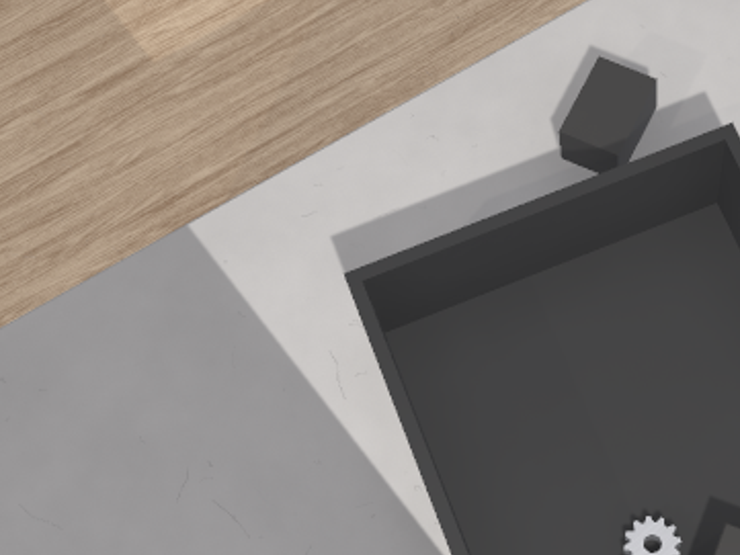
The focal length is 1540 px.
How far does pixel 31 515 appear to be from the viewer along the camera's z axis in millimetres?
792

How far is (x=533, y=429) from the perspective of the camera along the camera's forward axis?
763 mm

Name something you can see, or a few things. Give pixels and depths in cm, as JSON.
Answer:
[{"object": "gear", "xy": [659, 535], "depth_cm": 72.2}]

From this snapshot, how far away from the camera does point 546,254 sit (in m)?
0.78

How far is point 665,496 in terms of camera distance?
2.428ft
